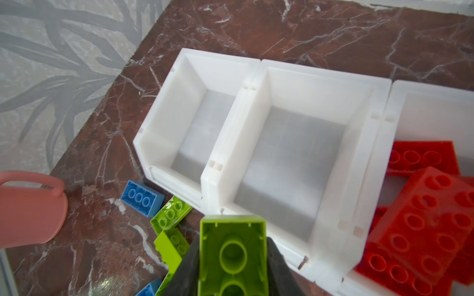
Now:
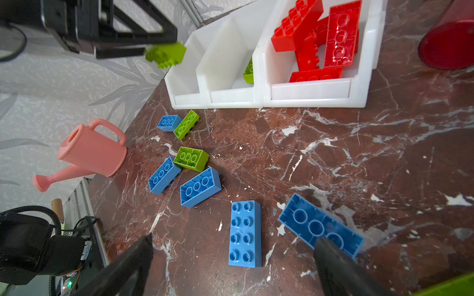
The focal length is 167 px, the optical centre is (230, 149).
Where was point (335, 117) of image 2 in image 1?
out of view
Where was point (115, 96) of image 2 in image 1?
[34, 96]
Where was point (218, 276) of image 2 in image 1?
out of view
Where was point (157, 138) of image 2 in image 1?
[120, 206]
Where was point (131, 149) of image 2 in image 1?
[76, 203]
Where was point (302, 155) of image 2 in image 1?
out of view
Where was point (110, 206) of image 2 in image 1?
out of view
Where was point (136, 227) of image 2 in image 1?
out of view
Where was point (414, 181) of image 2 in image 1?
out of view
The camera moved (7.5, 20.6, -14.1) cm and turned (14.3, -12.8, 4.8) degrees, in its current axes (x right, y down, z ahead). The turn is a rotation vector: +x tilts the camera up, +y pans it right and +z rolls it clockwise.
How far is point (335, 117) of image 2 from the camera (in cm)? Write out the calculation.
Same point in image 1: out of view, so can't triangulate
Depth ≈ 21.2 cm
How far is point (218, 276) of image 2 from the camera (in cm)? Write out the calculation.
Same point in image 1: out of view, so can't triangulate
Depth ≈ 20.0 cm
